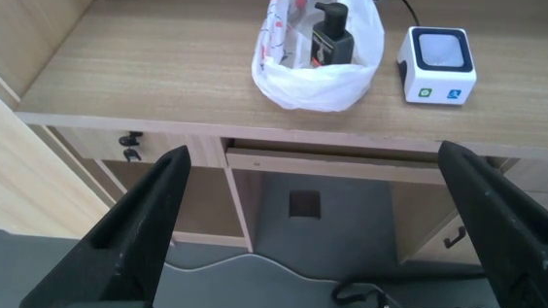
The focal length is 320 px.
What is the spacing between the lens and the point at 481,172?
0.352ft

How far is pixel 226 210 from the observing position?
39.79 inches

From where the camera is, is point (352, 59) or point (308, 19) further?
point (308, 19)

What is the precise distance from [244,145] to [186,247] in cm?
64.3

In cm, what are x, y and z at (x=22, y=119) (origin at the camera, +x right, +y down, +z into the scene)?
(-38.8, -5.4, 50.9)

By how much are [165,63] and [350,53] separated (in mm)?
308

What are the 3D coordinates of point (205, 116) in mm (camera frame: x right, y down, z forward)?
(-102, -56, 488)

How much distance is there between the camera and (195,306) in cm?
95.9

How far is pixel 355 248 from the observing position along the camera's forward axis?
1.058m

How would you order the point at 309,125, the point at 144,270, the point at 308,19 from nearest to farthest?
the point at 144,270
the point at 309,125
the point at 308,19

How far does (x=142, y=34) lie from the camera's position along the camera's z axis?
60.4 centimetres

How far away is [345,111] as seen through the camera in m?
0.492

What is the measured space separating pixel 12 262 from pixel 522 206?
138.1 cm

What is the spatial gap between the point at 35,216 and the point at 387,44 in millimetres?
967

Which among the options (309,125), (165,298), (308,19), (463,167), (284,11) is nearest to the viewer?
(463,167)

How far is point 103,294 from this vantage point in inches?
2.80

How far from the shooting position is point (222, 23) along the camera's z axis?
2.044ft

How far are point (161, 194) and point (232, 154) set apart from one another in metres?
0.459

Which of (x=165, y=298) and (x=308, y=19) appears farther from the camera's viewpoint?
(x=165, y=298)

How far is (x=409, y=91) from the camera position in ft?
1.594

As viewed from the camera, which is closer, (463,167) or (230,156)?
(463,167)

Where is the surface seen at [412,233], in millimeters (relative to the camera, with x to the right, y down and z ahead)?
(405, 233, 922)

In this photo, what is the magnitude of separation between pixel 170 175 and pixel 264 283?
96.8 cm
